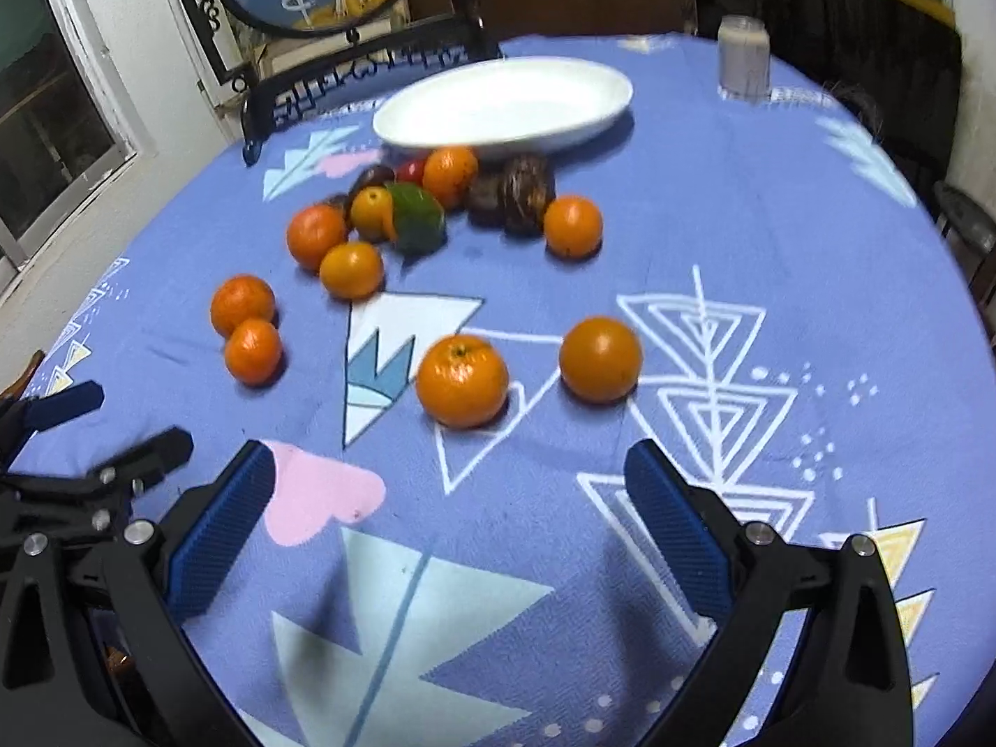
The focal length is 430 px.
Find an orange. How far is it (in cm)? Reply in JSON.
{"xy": [461, 385], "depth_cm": 17.3}
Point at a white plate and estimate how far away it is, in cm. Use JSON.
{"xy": [543, 105], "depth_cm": 40.1}
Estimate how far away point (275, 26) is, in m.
0.46
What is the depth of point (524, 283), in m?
0.24
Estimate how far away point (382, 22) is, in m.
1.11
